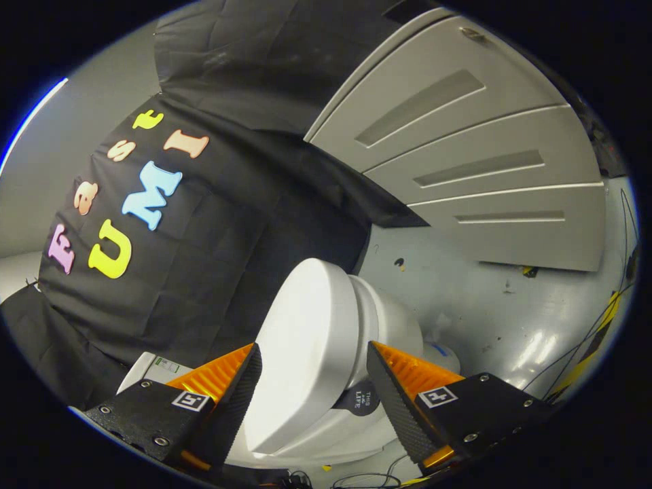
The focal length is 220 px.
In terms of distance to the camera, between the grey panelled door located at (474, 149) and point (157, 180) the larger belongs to point (157, 180).
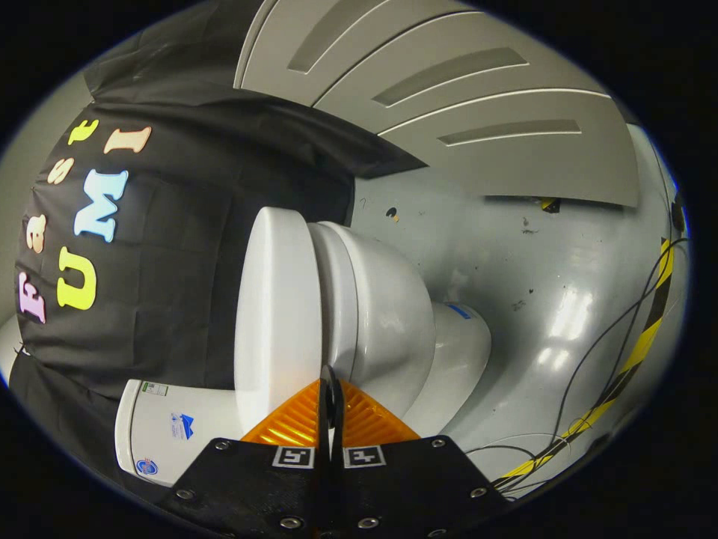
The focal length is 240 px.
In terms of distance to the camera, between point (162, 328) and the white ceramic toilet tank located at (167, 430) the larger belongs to point (162, 328).
